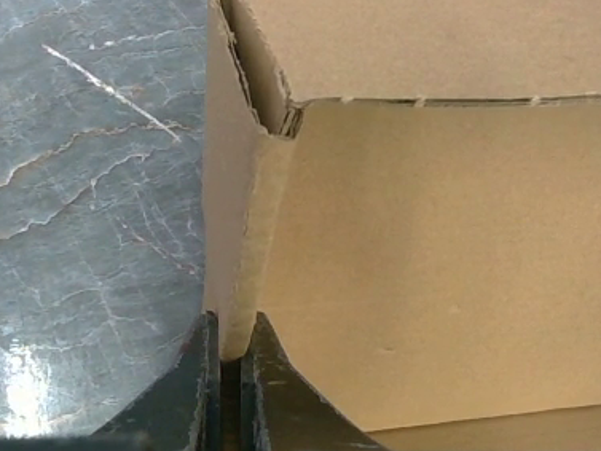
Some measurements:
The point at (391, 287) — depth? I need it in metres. Close to 0.202 m.
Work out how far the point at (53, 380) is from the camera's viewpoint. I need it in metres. It's 0.228 m away.
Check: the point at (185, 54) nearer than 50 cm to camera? yes
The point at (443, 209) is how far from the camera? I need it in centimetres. 19.0 cm.
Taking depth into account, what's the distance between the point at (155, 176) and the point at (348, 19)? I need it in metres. roughly 0.153 m
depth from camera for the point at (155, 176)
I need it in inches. 9.9 in.
